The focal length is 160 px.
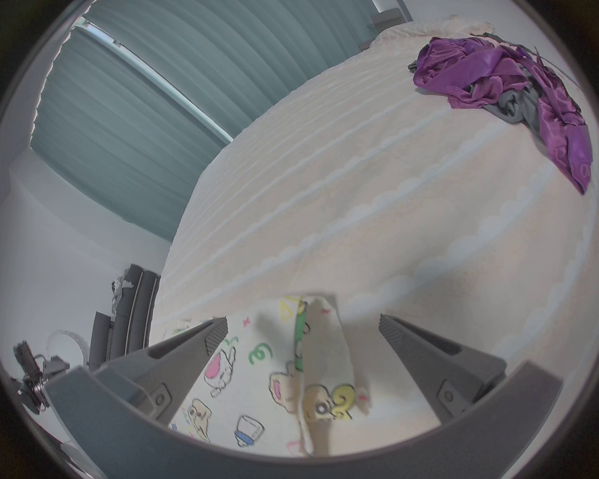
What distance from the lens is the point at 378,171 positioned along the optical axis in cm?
15.7

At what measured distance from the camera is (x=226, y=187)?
1.436 ft

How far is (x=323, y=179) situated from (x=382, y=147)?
86 millimetres

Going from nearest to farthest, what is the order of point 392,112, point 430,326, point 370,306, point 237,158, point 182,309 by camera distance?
1. point 430,326
2. point 370,306
3. point 392,112
4. point 182,309
5. point 237,158

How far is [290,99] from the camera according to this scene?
0.635m

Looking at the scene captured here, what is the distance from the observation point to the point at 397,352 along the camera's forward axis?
6.4cm

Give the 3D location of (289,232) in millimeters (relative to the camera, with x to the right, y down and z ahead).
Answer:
(-11, -9, 192)

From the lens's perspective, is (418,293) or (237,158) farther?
(237,158)

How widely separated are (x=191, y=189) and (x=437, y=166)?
1958 millimetres

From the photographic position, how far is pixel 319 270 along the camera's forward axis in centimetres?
14.6

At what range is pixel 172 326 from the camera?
11.06 inches

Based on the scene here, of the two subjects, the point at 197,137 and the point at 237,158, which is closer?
the point at 237,158

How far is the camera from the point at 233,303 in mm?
192

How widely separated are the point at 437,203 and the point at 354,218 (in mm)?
76

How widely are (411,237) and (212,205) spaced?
48.8 cm

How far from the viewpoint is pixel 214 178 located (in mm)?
636

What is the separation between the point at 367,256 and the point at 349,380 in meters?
0.093

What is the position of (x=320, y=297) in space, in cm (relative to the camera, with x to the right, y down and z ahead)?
(1.8, 4.7, 13.0)

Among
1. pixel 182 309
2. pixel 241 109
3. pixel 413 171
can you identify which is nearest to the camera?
pixel 413 171

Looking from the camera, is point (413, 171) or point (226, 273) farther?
point (226, 273)

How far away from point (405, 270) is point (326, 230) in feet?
0.274

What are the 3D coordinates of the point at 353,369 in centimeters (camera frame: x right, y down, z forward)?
(3.7, 8.9, 9.0)

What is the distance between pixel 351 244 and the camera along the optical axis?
139 mm
